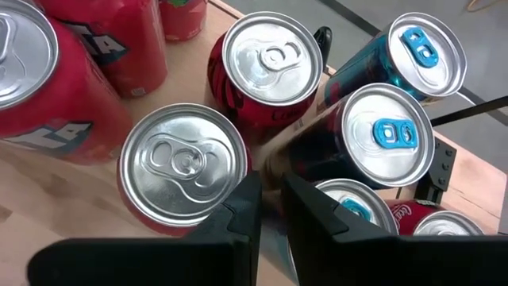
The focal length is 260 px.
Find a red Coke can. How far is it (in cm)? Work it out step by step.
Pixel: (265, 62)
Edges: (225, 34), (304, 113)
Size in the image = sqrt((304 - 225)^2 + (113 - 34)^2) = 112 px
Actual size: about 5.7 cm
Distance = focal length * actual size / size in the image = 260 * 5.7 / 112 = 13.2 cm
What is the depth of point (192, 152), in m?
0.111
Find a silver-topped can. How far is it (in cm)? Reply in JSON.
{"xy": [366, 143], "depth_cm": 12.0}
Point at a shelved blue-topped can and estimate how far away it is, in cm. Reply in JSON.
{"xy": [411, 58], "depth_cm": 13.6}
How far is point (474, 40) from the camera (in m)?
1.641
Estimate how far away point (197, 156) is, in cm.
11.1
